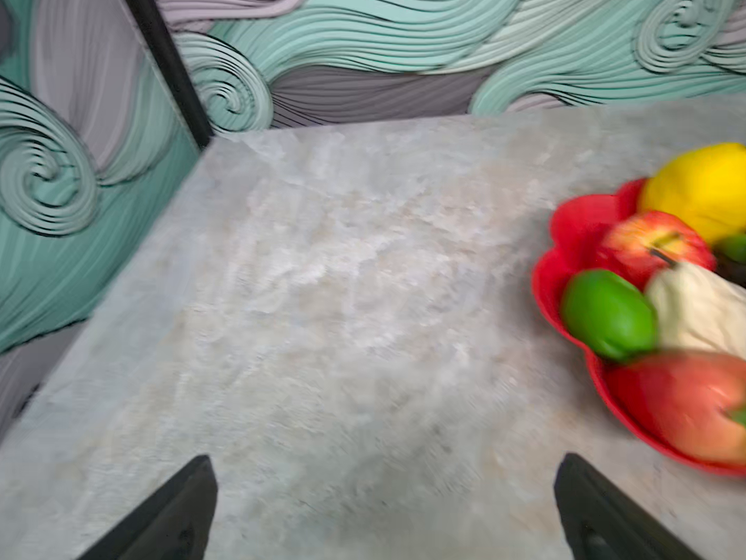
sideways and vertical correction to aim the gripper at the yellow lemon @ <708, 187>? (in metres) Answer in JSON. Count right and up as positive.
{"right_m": 0.242, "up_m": 0.019}
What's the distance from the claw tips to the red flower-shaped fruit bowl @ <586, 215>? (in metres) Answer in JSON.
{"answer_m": 0.301}
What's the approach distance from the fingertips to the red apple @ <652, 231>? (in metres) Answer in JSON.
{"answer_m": 0.177}
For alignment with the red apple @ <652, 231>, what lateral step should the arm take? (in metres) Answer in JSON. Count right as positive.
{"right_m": 0.198}
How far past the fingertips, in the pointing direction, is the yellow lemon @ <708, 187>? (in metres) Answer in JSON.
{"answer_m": 0.192}
